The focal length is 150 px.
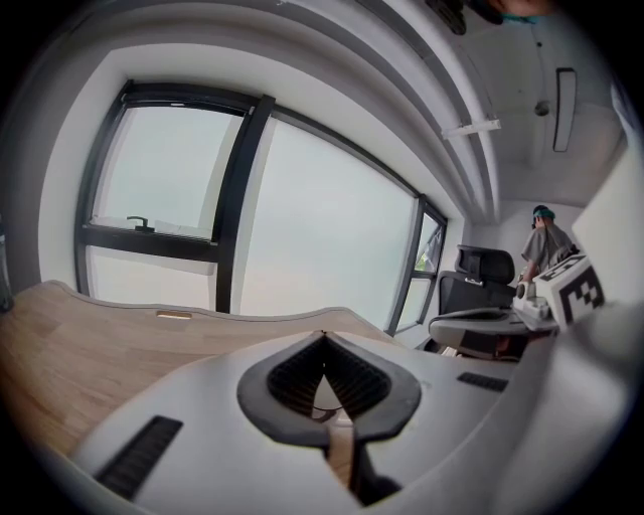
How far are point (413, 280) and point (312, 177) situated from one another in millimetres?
1688

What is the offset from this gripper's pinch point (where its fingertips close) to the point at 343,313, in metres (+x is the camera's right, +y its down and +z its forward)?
(0.088, 0.195, 0.532)

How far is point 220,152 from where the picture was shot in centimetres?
61.3

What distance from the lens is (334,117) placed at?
0.71 metres

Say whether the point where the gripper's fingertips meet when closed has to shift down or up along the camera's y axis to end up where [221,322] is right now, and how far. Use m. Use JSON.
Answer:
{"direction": "down", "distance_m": 0.142}

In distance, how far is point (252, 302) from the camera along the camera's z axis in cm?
85.1

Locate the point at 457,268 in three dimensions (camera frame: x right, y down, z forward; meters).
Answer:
(0.765, 0.063, 0.691)

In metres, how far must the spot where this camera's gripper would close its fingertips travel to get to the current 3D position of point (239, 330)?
0.39

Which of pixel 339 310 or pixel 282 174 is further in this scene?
pixel 282 174

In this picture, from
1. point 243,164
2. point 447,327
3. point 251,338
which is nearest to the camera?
point 447,327

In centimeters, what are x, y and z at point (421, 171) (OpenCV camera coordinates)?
(82.5, -71.2, 103.4)

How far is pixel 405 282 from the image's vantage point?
1.52m

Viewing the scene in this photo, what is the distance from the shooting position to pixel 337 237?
106.7cm

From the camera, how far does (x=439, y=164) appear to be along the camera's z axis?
3.535ft

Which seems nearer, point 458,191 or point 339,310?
point 339,310

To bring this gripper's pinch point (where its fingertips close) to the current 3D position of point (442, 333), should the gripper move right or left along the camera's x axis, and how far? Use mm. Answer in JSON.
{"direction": "right", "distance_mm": 114}

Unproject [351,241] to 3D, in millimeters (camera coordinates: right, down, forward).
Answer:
(227, -115, 1134)

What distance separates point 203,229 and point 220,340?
1.966 ft

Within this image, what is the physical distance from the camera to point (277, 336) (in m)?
0.39

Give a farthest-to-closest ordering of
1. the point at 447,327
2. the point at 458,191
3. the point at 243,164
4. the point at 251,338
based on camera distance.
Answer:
1. the point at 458,191
2. the point at 243,164
3. the point at 251,338
4. the point at 447,327

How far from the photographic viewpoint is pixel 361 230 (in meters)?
1.17

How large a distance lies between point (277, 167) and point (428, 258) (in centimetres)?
227.9

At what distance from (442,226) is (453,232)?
0.19 meters

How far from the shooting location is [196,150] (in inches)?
21.58

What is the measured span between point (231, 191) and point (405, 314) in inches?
87.43

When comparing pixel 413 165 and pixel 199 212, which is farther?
pixel 413 165

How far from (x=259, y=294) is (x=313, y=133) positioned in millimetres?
1088
